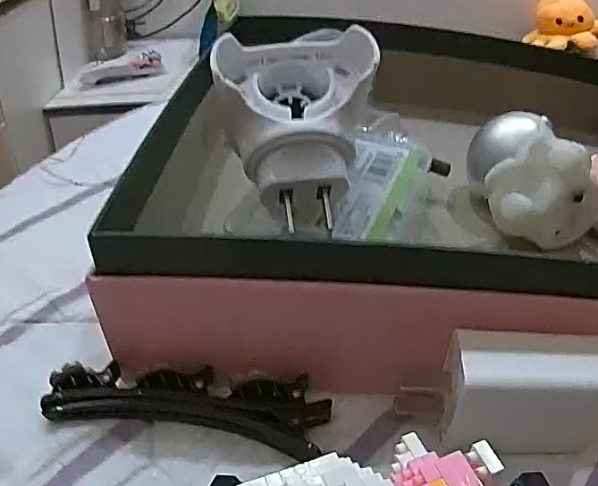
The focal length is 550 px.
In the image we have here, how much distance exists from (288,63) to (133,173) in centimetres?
6.6

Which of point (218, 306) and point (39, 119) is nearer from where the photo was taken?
point (218, 306)

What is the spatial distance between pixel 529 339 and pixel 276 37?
257 millimetres

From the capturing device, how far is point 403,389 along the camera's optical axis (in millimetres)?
170

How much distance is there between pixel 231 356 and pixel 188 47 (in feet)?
4.139

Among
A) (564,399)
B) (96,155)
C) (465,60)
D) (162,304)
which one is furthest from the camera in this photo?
(465,60)

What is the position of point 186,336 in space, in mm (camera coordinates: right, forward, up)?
(-34, 163, -27)

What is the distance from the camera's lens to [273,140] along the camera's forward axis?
0.172 metres

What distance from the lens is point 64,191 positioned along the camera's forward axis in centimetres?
27.1

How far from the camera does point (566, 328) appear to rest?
5.86 inches

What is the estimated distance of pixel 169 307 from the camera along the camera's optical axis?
6.18 inches

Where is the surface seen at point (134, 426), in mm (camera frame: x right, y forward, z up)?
(-53, 162, -55)

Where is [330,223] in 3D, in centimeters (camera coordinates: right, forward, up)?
(1.0, 18.1, 0.6)

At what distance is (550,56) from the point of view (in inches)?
12.72

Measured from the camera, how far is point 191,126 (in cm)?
24.5

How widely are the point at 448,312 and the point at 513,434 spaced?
43mm

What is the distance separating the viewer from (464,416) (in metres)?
0.144

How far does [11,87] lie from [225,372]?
3.382 feet

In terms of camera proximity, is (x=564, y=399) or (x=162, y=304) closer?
(x=564, y=399)

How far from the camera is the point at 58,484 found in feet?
0.470

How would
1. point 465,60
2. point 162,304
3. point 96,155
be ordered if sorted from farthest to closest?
point 465,60
point 96,155
point 162,304

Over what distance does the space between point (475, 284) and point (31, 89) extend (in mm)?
1135

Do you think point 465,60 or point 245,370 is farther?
point 465,60
